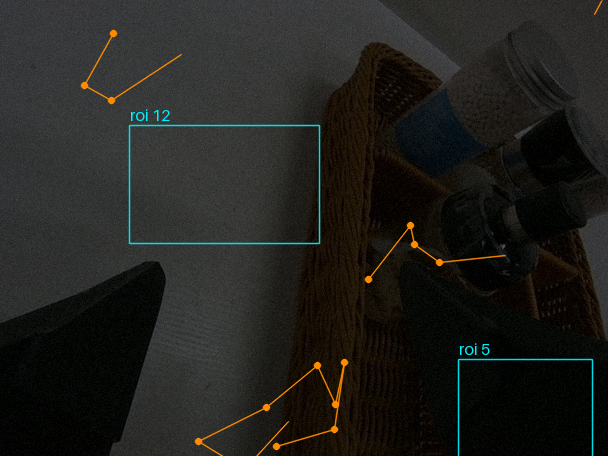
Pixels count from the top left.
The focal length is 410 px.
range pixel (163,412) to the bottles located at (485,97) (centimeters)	26.4
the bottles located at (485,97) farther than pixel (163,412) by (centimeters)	6.4
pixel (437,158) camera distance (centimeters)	30.3
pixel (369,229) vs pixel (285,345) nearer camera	pixel (285,345)
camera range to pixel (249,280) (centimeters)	25.4
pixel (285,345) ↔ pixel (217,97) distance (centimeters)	18.1
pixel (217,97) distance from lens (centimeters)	29.5
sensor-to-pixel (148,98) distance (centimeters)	26.1
